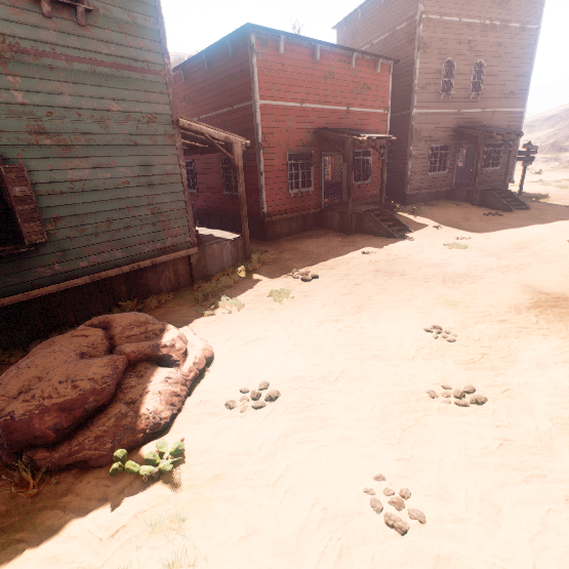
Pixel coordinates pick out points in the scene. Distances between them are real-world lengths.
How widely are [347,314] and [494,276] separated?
420 centimetres

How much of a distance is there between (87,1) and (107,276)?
5167 mm

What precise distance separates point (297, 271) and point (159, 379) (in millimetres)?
5659

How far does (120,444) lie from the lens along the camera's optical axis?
3.58 m

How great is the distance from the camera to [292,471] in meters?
3.28

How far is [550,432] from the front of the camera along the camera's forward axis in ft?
12.1

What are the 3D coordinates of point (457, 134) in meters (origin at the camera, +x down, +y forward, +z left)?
(-8.30, 18.27, -9.58)

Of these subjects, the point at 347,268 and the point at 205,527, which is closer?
the point at 205,527

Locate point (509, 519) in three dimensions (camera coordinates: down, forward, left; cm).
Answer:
(190, 269, -182)

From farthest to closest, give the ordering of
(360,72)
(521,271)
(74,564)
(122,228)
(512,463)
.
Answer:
(360,72) > (521,271) > (122,228) > (512,463) > (74,564)

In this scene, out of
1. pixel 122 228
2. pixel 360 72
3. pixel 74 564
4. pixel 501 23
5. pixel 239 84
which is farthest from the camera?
pixel 501 23

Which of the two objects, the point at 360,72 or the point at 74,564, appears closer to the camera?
the point at 74,564

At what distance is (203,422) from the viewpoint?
13.4ft

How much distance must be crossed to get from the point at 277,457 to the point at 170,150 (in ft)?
23.4

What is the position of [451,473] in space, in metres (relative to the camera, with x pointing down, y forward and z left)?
(1.81, 3.17, -1.60)

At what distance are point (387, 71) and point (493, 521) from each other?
57.5 ft

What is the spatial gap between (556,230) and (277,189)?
10622 mm

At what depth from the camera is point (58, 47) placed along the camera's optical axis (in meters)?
5.81

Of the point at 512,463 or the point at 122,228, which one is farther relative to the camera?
the point at 122,228

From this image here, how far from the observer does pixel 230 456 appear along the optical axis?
3501 mm

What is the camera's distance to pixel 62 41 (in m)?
5.82

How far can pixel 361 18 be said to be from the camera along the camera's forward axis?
19336mm

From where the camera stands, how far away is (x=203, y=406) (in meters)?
4.46
